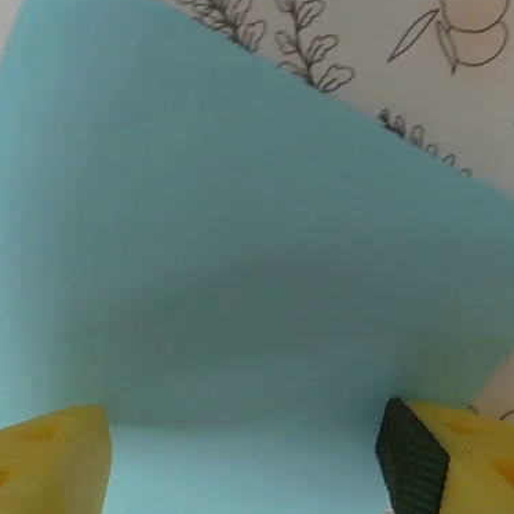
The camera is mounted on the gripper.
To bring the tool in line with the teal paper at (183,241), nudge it left.
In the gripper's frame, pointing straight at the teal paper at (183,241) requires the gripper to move up.
